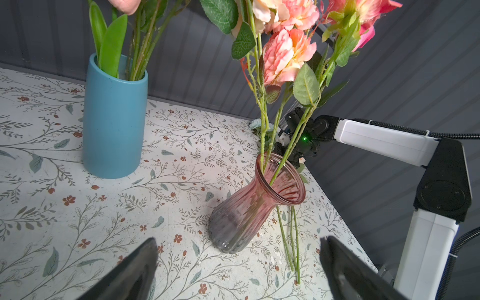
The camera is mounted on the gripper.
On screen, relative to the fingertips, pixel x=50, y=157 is higher.
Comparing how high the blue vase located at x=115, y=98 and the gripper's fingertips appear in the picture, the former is higher.
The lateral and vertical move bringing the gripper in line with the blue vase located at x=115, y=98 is 17.4 cm left and 4.3 cm up.
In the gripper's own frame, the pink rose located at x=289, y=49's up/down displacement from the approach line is 9.9 cm up.
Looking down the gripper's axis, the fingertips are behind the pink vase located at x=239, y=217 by 16.5 cm.
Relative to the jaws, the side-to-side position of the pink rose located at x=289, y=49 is 6.2 cm right.
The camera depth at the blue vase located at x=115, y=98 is 23.9 cm.
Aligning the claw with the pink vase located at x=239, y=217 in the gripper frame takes 0.1 cm right and 15.5 cm down.
